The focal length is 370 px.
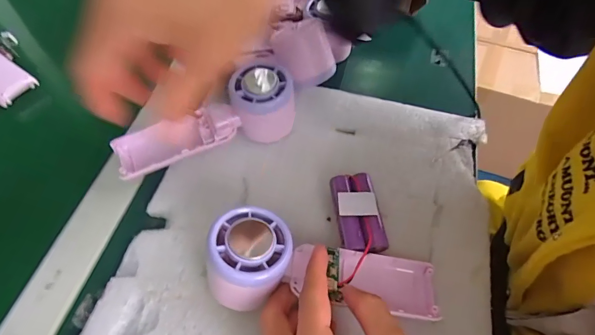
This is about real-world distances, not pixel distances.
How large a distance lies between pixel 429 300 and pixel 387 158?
129mm

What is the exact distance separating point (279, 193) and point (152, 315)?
13.6 centimetres

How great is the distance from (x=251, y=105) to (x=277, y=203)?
0.088 m

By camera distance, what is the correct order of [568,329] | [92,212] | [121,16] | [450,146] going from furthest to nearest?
[450,146] > [92,212] > [568,329] > [121,16]

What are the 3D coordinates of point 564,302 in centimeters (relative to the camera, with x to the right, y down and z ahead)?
(19.2, 9.7, 26.3)

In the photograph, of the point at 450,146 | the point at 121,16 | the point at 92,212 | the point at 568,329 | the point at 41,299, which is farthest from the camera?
the point at 450,146

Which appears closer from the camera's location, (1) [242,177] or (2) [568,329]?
(2) [568,329]

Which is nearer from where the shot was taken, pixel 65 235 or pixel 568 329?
pixel 568 329

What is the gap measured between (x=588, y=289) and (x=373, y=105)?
8.92 inches

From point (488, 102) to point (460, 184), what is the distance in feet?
2.527

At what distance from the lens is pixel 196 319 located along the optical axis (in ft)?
0.867

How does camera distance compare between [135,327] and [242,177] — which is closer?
[135,327]

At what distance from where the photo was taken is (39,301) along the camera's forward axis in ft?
0.919

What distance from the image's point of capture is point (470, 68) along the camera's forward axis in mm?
412

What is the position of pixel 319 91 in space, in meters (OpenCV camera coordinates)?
(0.022, -0.079, 0.377)

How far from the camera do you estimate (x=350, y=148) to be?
34.7cm

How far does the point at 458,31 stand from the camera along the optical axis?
42.0cm

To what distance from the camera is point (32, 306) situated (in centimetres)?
27.8

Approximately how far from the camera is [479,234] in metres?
0.300

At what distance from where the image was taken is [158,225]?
0.313 m

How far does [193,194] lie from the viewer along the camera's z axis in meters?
0.320

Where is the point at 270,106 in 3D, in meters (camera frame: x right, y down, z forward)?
(-0.023, -0.052, 0.309)

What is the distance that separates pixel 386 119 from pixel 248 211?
0.183 meters
